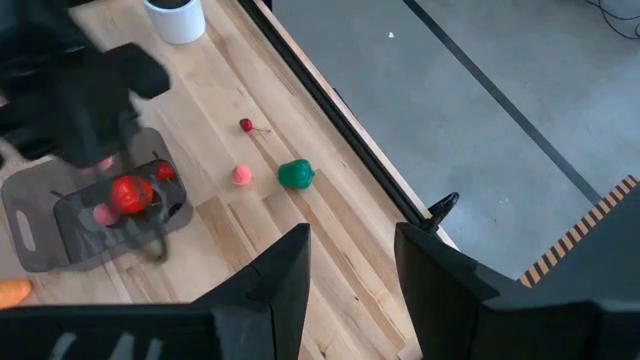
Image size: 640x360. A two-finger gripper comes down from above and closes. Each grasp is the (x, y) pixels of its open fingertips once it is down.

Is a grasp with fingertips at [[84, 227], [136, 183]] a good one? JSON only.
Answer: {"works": false, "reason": "finger_hits_object"}

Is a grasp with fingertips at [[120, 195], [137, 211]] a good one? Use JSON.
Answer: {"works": false, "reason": "too_narrow"}

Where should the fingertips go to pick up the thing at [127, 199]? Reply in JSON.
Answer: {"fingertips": [[108, 185], [149, 222]]}

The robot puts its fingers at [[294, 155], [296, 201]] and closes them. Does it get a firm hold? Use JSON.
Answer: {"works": true}

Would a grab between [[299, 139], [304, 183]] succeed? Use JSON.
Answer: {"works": false, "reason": "finger_hits_object"}

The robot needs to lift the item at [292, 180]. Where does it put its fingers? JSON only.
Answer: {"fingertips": [[292, 202], [300, 154]]}

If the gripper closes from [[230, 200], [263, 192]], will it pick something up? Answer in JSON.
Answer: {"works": false, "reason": "misses"}

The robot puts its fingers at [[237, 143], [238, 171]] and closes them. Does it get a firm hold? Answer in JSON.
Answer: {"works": false, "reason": "finger_hits_object"}

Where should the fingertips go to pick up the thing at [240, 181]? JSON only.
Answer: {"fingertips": [[225, 181], [258, 173]]}

